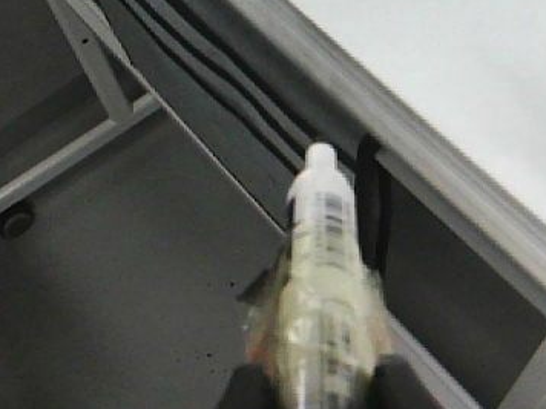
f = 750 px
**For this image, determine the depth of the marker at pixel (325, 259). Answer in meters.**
0.126m

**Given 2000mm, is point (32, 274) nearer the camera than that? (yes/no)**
Yes

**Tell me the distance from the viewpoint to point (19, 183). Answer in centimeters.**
119.3cm

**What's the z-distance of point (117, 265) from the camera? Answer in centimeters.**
118.4cm

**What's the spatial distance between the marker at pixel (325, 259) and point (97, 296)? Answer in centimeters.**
108.3cm

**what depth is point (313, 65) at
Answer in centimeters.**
31.7cm

